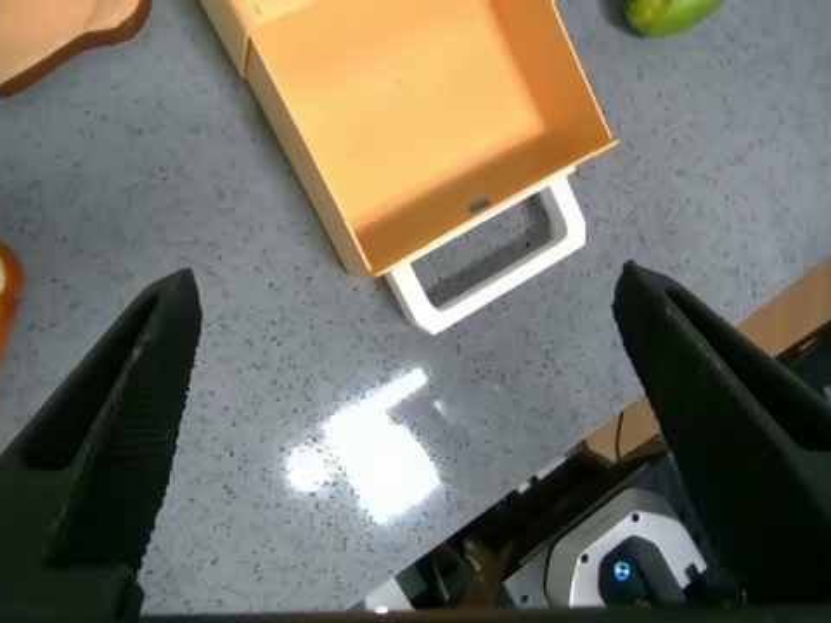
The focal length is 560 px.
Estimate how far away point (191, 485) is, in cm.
36.6
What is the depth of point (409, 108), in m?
0.403
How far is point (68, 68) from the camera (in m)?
0.346
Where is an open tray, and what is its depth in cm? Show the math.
Position in the image: (425, 120)
Endpoints: (298, 179), (567, 33)
Span in the image = √((567 − 298)² + (179 − 33)²) = 306 px
True span ≈ 20.3 cm
Distance from the camera = focal length × true span / span in the image = 560 × 20.3 / 306 = 37.2 cm
